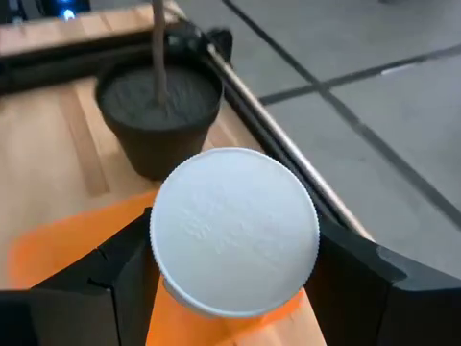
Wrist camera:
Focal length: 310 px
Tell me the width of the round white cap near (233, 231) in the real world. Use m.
0.046 m.
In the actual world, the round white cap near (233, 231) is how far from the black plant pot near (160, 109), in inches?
8.4 in.
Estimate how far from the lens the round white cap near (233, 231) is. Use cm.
8.3 cm.
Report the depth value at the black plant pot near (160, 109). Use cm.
27.9 cm.
